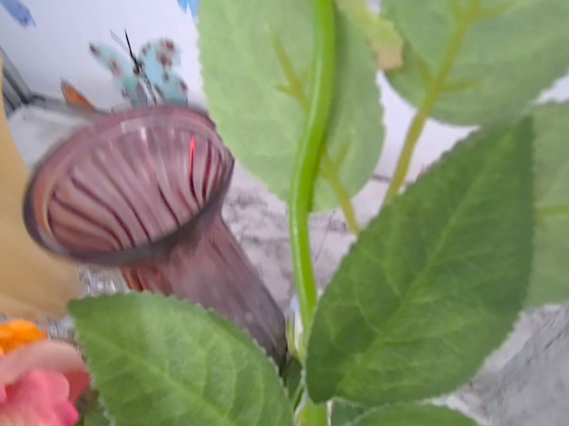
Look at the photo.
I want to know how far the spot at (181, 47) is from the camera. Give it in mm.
497

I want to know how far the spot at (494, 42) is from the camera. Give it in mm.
76

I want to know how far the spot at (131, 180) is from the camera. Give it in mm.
211

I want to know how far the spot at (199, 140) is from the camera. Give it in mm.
214

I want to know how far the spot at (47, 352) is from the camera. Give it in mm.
251

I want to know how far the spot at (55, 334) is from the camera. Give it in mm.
345

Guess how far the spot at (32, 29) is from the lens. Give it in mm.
573

